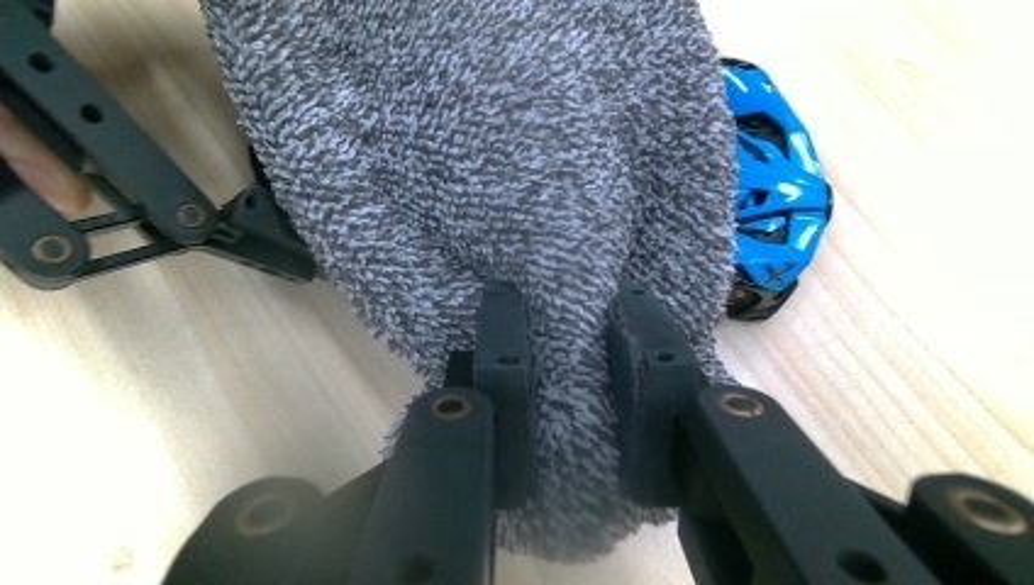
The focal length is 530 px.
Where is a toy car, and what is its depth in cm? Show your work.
Pixel: (784, 193)
Opposite edges: (777, 87), (781, 304)
Span in the image = √((781 - 777)² + (304 - 87)²) = 217 px
True span ≈ 6.1 cm
Distance from the camera = focal length · true span / span in the image = 530 · 6.1 / 217 = 14.9 cm
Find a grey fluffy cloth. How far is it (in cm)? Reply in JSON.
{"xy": [493, 137], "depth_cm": 9.2}
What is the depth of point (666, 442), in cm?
7.4
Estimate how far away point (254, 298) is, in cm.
14.7
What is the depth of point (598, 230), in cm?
9.1
